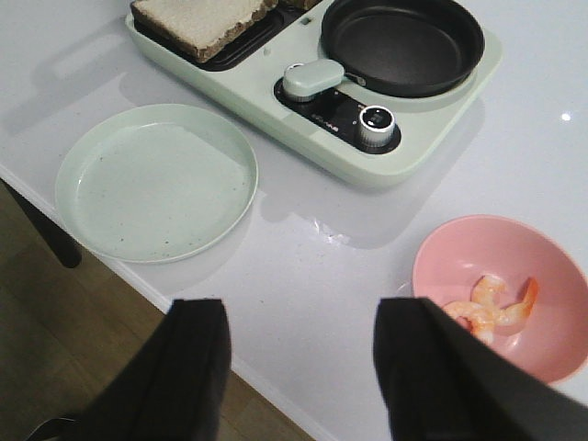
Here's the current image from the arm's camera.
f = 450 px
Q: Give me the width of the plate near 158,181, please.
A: 7.3 in
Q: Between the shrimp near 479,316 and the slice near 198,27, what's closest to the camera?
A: the shrimp
